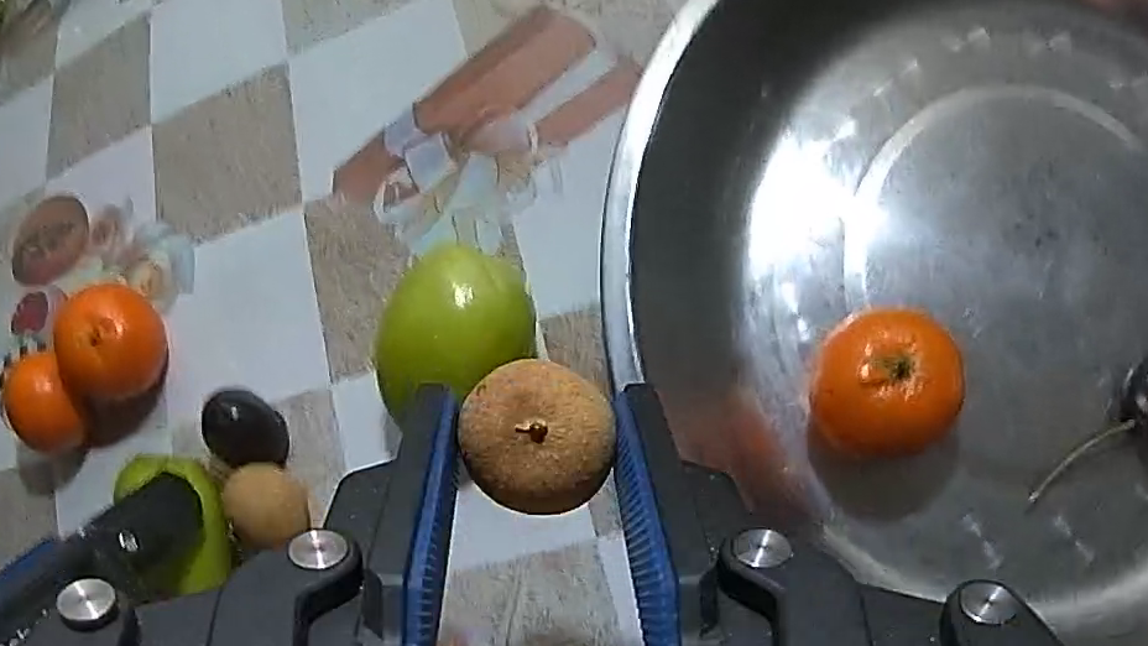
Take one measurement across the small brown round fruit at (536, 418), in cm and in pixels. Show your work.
Real size ≈ 2.4 cm
Edge pixels: (536, 360), (536, 514)
Size in pixels = 514 - 360 = 154 px
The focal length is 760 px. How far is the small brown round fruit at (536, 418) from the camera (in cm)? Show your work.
Distance from the camera = focal length · real size / size in pixels = 760 · 2.4 / 154 = 11.8 cm
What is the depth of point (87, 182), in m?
0.281
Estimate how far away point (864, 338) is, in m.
0.156
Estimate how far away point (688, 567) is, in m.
0.074
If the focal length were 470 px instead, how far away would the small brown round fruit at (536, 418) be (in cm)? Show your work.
Distance from the camera = focal length · real size / size in pixels = 470 · 2.4 / 154 = 7.3 cm
